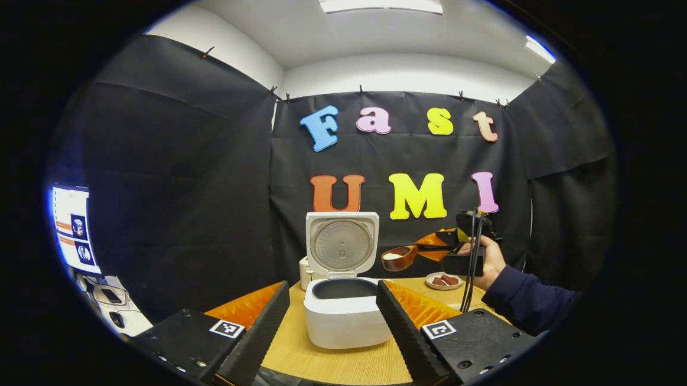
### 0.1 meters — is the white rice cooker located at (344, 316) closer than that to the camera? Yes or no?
No

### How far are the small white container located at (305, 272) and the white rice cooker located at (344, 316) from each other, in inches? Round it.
About 17 inches

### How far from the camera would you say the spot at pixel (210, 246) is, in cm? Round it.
About 68 centimeters

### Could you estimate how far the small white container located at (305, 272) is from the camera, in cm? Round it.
About 70 centimeters

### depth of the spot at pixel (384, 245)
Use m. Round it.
About 1.02 meters

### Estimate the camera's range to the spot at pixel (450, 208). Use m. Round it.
About 0.99 meters

